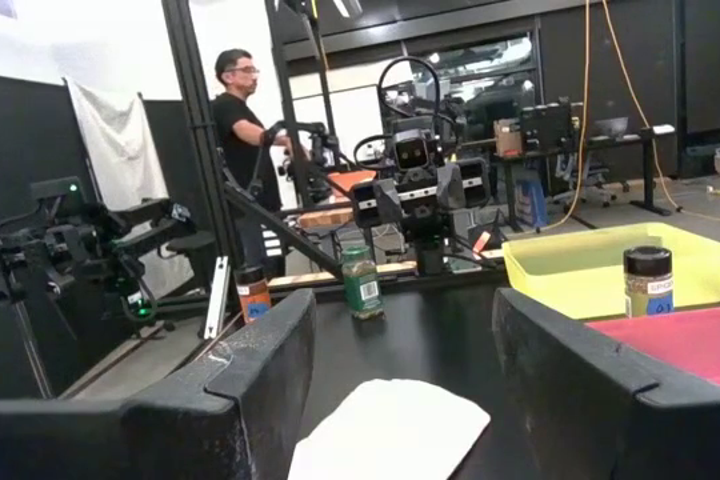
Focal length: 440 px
- Could you work out how far sideways the hand needs to shift to line up with the small cylindrical spice jar located at 647,260? Reply in plain English.
- It's 27.1 centimeters right.
- How big is the sideways gap from the hand to the blue label located at 659,300, and which way? Reply in plain English.
- 28.5 centimeters right, approximately.
- How far to go forward till I'm level with the blue label located at 659,300? Reply in plain English.
- It's 29.8 centimeters.
